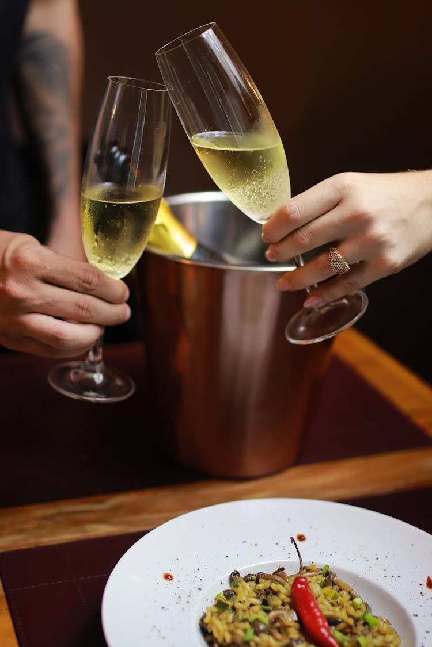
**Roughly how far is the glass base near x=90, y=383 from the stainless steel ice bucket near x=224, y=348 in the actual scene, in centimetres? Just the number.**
10.4

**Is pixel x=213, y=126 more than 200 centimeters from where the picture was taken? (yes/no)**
No.

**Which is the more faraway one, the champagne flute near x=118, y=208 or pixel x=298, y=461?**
pixel x=298, y=461

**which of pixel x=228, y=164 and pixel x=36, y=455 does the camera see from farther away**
pixel x=36, y=455

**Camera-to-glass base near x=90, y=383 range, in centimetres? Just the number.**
78.8

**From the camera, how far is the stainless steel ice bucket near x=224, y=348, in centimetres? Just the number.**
76.9

